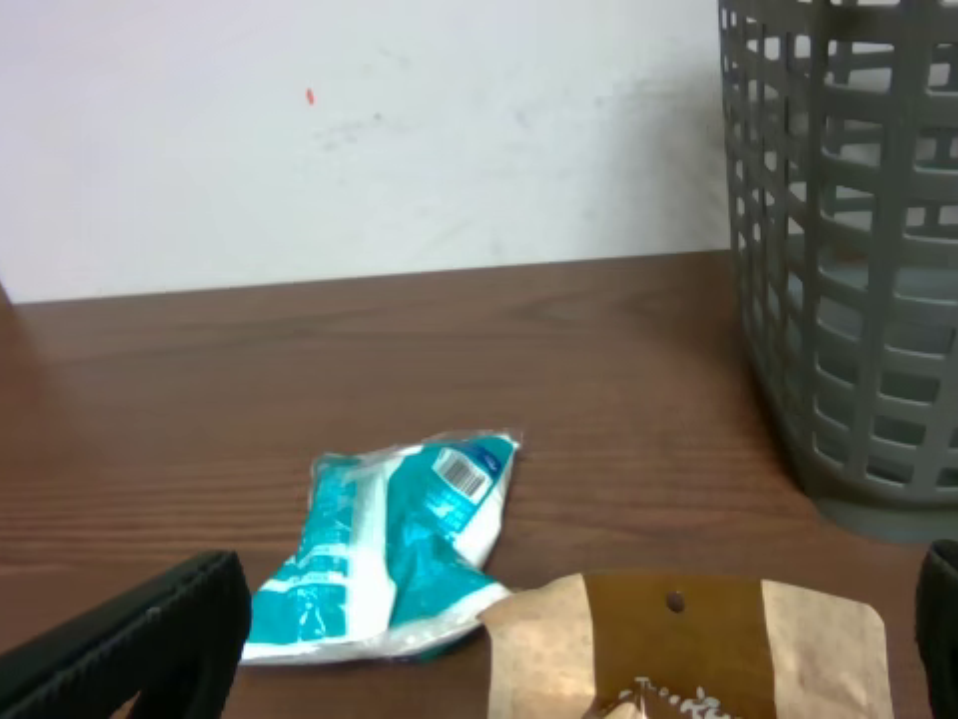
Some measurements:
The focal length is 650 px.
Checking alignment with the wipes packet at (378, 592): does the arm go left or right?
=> left
